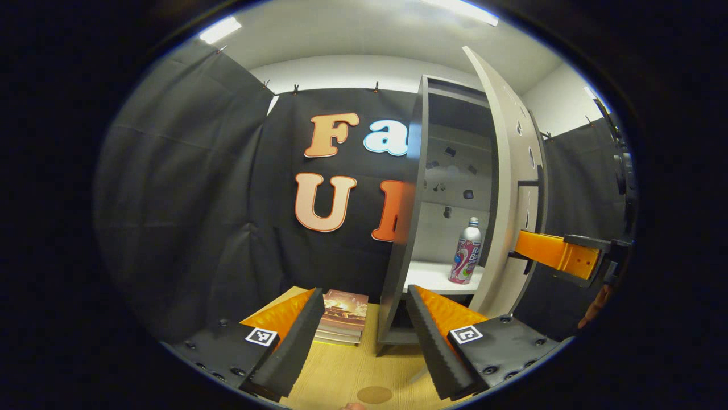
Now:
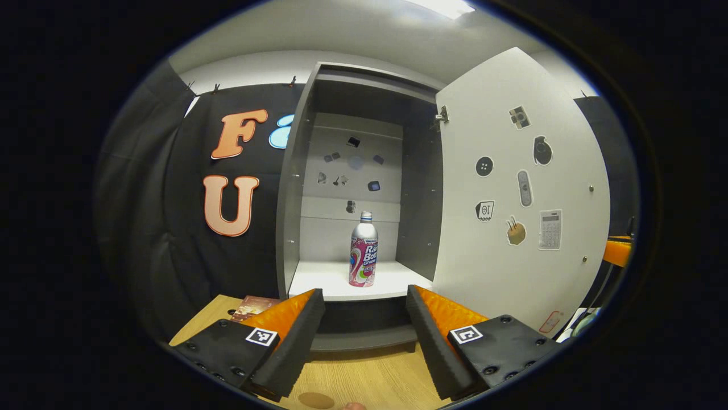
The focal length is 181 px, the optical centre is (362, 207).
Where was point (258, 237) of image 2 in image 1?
[349, 234]
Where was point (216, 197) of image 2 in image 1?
[309, 193]
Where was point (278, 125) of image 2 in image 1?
[371, 129]
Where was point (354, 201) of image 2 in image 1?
[450, 207]
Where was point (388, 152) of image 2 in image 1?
[480, 163]
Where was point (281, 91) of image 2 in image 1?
[368, 96]
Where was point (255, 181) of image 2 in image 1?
[352, 181]
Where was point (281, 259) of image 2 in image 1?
[410, 254]
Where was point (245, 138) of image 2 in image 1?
[340, 139]
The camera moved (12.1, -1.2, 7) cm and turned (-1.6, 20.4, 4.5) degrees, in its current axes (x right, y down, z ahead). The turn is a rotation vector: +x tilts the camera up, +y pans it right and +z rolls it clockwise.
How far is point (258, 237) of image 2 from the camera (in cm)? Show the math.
Same point in image 1: (349, 234)
Lens distortion: too large to triangulate
Estimated depth ~ 67.4 cm
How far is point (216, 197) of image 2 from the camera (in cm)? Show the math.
Same point in image 1: (309, 193)
Lens distortion: too large to triangulate
Estimated depth ~ 62.6 cm
